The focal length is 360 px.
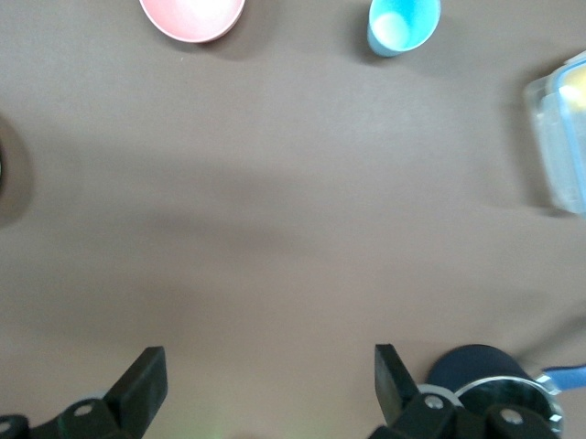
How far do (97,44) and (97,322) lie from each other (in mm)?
431

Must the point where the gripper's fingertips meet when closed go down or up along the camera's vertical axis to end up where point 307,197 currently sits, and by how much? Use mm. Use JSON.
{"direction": "up", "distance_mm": 95}

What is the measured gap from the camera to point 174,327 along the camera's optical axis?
0.582 meters

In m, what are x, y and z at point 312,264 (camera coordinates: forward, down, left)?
(0.546, 0.067, -0.027)

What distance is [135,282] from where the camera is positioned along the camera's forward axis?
567mm

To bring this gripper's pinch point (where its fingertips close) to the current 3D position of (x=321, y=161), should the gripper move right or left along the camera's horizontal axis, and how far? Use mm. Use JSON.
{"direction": "right", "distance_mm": 49}

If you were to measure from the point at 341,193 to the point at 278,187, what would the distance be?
0.300 feet

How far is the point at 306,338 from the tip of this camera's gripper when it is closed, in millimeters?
432

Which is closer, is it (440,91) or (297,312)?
(440,91)

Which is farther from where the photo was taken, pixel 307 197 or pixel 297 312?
pixel 297 312

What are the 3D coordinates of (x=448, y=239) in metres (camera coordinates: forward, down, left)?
(0.526, 0.027, -0.228)

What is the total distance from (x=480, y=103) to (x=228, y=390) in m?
0.595

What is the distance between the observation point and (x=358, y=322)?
1.849 ft

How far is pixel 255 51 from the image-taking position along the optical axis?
1.579 feet

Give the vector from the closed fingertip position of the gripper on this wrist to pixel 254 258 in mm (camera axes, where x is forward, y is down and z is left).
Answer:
(384, -2, 53)

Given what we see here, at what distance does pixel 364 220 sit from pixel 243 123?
22.7 cm

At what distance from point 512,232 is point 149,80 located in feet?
1.867

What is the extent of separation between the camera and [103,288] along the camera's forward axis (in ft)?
1.880

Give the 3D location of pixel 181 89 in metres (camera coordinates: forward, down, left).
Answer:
(0.498, -0.186, 0.160)

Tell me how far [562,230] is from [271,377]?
504 millimetres

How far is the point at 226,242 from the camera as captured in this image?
1.785ft

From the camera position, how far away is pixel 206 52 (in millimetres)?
485

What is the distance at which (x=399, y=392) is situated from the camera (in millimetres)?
113

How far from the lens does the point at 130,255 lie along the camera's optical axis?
55.7 centimetres
